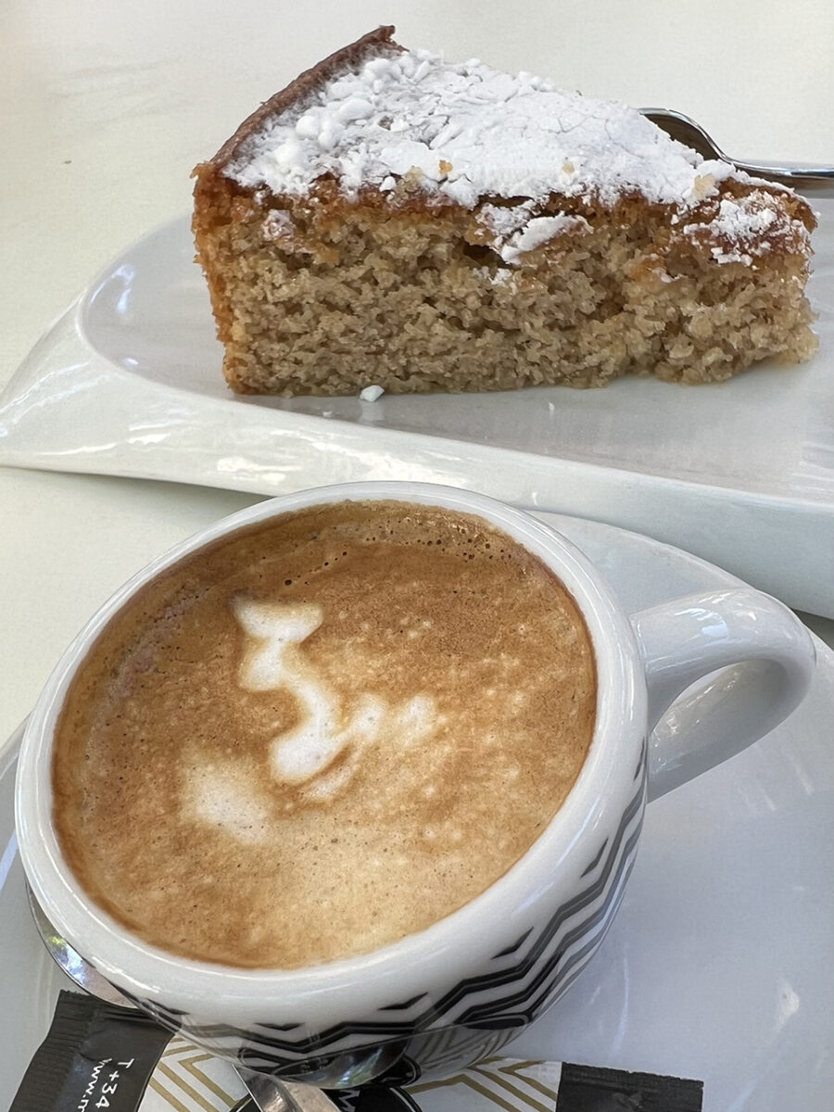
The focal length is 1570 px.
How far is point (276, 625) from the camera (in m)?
0.230
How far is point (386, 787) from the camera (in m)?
0.206
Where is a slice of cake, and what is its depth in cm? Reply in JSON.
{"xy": [483, 237], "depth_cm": 33.3}
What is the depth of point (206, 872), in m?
0.201
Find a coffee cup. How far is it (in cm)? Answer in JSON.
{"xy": [372, 771], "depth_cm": 20.9}
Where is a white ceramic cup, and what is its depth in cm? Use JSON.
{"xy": [505, 922], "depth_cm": 18.4}
